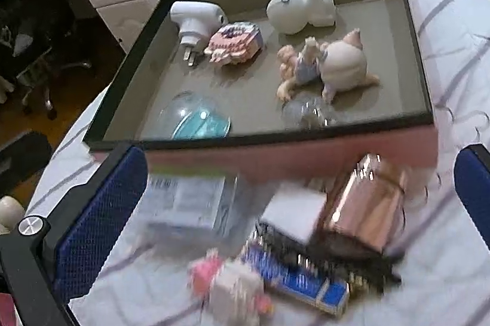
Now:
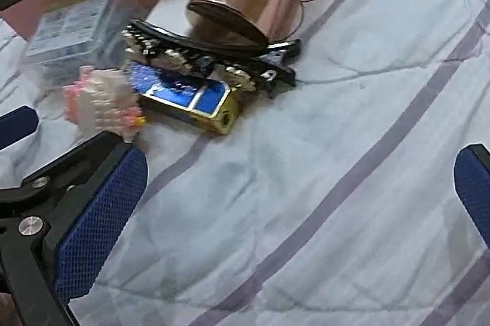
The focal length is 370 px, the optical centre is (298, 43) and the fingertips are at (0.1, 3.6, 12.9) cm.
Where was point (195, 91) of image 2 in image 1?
[319, 286]
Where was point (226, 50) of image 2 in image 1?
[346, 258]
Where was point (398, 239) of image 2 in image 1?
out of view
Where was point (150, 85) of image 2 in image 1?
[276, 274]
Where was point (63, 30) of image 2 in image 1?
[176, 203]
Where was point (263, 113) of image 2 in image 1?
[373, 306]
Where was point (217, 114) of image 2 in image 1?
[339, 307]
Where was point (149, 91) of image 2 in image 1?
[275, 280]
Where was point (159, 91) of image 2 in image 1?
[284, 281]
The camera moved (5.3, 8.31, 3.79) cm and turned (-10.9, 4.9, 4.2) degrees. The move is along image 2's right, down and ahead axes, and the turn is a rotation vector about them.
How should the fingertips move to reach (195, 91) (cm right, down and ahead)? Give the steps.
In image 1: (319, 286)
Lens distortion: too large to triangulate
Depth by eye: about 16.7 cm
Right of the camera: about -4.8 cm
Down from the camera: about 2.2 cm
From the fingertips = (right, down, depth) - fingertips = (-4.8, 2.2, 16.7) - (0.1, 3.6, 12.9) = (-4.9, -1.4, 3.8) cm
If I closed now, would that point be between the fingertips? no
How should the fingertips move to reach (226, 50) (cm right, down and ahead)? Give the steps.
In image 1: (346, 258)
Lens distortion: too large to triangulate
Depth by eye: about 16.9 cm
Right of the camera = (x - centre x) * depth / focal length = (226 - 298) * 16.9 / 370 = -3.3 cm
Down from the camera = (y - centre y) * depth / focal length = (50 - 43) * 16.9 / 370 = 0.3 cm
From the fingertips = (right, down, depth) - fingertips = (-3.3, 0.3, 16.9) - (0.1, 3.6, 12.9) = (-3.4, -3.3, 4.0) cm
If I closed now, would that point be between the fingertips? no
